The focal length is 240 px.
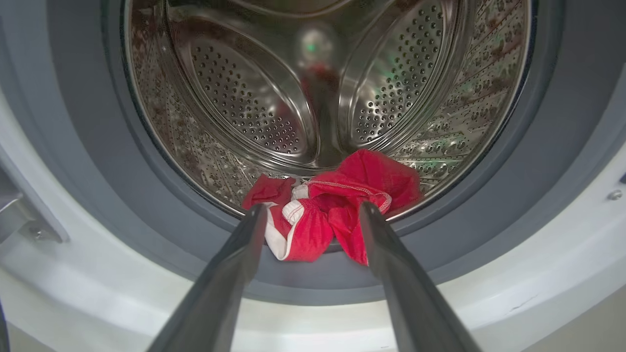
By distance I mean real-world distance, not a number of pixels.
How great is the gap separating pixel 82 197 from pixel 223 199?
13.9 centimetres

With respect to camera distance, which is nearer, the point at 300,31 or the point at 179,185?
the point at 179,185

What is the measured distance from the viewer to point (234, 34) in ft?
1.321

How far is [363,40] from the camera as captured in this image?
40.1cm

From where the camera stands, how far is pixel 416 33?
37.1 centimetres

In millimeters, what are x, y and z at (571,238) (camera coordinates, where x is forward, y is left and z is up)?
(194, -224, -40)

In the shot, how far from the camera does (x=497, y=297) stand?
0.229 meters

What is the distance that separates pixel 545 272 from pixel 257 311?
284 mm

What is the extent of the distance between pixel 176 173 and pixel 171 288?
109mm

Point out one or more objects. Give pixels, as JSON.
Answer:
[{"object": "metal hinge bracket", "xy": [19, 220]}, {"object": "clothes", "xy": [362, 181]}]

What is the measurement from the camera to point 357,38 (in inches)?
15.79

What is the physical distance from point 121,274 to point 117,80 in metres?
0.157

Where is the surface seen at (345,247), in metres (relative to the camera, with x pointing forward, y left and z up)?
(0.228, -0.031, -0.054)

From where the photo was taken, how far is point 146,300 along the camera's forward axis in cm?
22.2

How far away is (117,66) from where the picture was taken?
16.8cm

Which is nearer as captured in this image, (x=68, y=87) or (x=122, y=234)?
(x=68, y=87)

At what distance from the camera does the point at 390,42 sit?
0.394m

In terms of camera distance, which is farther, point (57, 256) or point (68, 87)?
point (57, 256)
